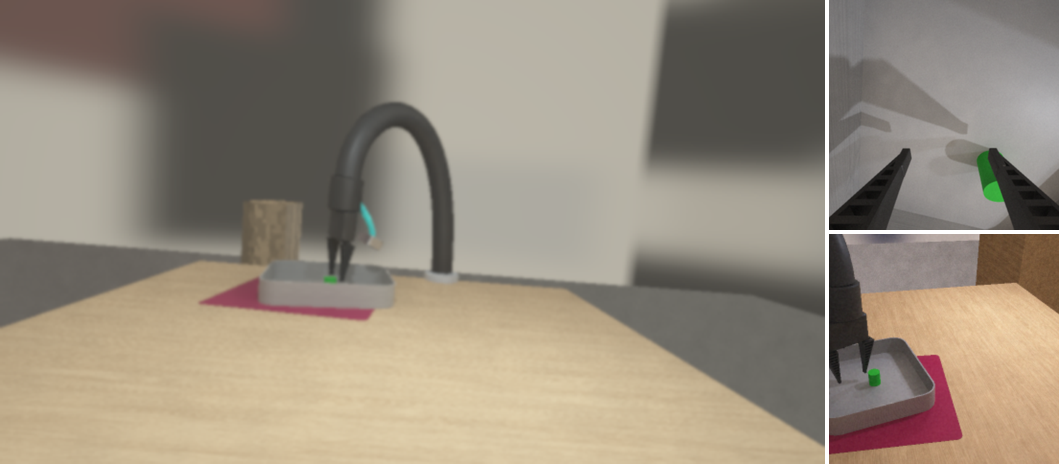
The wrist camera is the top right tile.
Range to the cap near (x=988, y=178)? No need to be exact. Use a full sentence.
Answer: The range from the camera to the cap near (x=988, y=178) is 9 cm.
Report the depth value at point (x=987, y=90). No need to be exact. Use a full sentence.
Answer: Point (x=987, y=90) sits 9 cm from the camera.
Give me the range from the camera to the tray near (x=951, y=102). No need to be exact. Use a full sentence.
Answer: The camera depth at the tray near (x=951, y=102) is 10 cm.
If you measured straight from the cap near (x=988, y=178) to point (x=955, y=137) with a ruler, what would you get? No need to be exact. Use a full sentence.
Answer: A straight line from the cap near (x=988, y=178) to point (x=955, y=137) would be 4 cm long.
